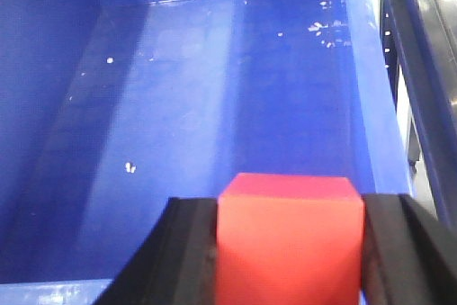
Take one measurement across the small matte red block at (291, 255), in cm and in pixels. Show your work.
Physical size ≈ 3.2 cm
Opposite edges: (218, 254), (360, 257)
Size in the image = √((360 − 218)² + (257 − 254)²) = 142 px
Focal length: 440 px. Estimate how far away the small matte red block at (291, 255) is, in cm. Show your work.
Distance from the camera = focal length × physical size ÷ size in the image = 440 × 3.2 ÷ 142 = 9.9 cm
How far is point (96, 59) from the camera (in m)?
0.54
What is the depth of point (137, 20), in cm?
57.9
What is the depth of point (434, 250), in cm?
8.4
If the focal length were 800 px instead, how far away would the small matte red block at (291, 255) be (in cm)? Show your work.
Distance from the camera = focal length × physical size ÷ size in the image = 800 × 3.2 ÷ 142 = 18.0 cm
